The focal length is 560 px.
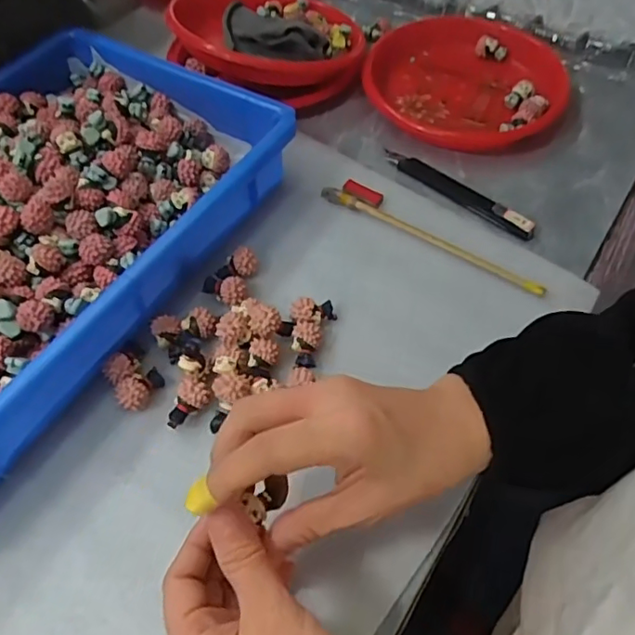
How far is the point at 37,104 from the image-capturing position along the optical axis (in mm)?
456

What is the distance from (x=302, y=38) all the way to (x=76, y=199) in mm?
240

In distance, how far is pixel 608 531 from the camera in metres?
0.272

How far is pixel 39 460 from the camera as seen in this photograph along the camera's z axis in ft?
1.091

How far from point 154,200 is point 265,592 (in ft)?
0.921

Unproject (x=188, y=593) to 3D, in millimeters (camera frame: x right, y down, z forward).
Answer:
(-57, 122, 246)

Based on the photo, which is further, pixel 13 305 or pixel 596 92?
pixel 596 92

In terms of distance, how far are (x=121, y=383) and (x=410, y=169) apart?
0.941 feet

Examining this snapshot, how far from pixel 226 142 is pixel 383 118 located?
0.139 meters

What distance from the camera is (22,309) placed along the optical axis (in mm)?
332

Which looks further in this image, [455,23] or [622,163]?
[455,23]

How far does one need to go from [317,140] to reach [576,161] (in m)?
0.227

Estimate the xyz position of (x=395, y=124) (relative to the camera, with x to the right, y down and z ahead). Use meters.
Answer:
(0.068, -0.167, 0.484)

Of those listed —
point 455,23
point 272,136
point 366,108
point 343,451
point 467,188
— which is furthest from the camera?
point 455,23

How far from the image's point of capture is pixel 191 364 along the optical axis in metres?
0.346

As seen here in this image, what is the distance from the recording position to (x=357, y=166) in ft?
1.557

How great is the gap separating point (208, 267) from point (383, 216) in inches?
5.43

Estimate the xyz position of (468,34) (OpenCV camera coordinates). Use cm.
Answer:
(15.1, -28.2, 55.9)

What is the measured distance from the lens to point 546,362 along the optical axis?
281 millimetres

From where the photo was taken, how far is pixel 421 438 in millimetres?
246

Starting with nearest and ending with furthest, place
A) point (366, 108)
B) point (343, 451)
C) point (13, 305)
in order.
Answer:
point (343, 451), point (13, 305), point (366, 108)

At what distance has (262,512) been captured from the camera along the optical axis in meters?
0.261

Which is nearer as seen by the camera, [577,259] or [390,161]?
[577,259]
